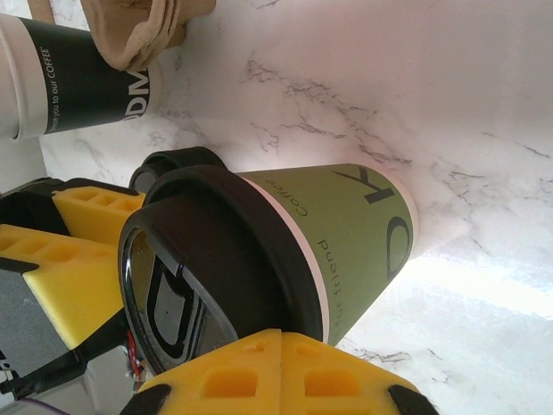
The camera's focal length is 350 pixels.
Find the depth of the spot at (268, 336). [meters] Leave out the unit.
0.084
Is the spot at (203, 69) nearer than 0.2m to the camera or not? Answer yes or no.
No.
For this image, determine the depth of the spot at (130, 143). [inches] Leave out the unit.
14.6
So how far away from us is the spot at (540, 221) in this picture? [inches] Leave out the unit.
5.5
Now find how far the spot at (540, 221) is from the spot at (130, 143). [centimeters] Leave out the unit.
35.6
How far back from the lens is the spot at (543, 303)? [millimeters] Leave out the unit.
145
